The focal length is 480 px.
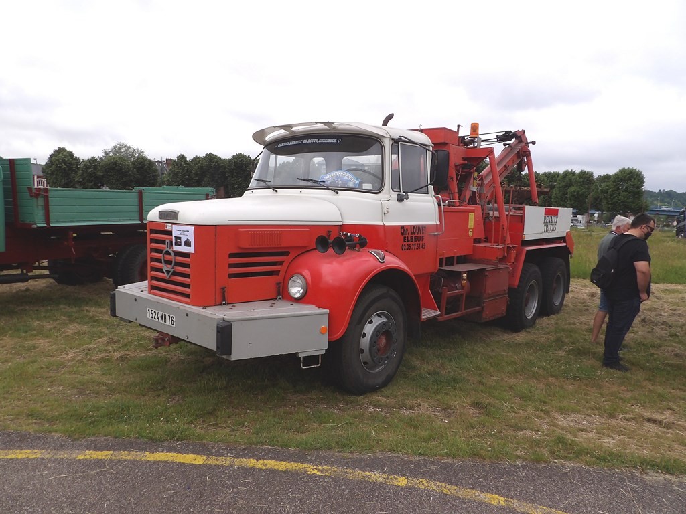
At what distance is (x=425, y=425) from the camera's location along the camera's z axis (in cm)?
390

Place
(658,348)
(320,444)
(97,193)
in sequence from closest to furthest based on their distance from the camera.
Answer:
(320,444), (658,348), (97,193)

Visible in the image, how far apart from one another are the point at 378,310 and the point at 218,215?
1673mm

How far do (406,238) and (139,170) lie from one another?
3385cm

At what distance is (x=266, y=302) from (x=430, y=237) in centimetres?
224

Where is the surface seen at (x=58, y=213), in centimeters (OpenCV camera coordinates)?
(-411, -63, 693)

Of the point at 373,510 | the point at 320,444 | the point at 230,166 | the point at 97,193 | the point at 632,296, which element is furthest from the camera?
the point at 230,166

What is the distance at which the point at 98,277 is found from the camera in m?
9.39

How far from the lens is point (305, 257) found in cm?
418

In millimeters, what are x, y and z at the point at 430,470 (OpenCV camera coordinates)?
(595, 1453, 3266)

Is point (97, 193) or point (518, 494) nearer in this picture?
point (518, 494)

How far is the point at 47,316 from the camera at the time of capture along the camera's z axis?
22.8 feet

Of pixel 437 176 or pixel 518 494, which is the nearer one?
pixel 518 494

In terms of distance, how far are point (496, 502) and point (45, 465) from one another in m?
2.95

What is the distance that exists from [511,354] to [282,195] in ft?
11.4

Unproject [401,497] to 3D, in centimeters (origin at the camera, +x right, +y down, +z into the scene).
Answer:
(36, 148, 296)

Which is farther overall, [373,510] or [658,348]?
[658,348]

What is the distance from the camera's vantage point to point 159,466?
3225mm

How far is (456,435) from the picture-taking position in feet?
12.3

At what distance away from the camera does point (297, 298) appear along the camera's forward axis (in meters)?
4.01

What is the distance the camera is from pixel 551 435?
3830 millimetres

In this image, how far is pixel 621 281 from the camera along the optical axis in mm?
5398

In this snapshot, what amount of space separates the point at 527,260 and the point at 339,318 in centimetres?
493
